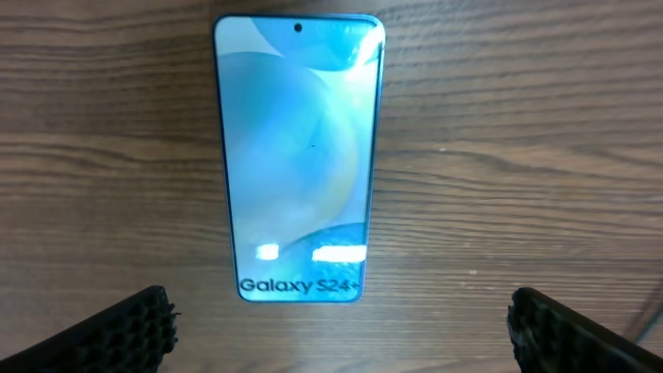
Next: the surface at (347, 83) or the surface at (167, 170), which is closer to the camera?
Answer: Going with the surface at (347, 83).
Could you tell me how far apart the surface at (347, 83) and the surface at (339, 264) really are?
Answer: Straight line: 102 millimeters.
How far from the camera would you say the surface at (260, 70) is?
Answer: It's about 152 millimeters away.
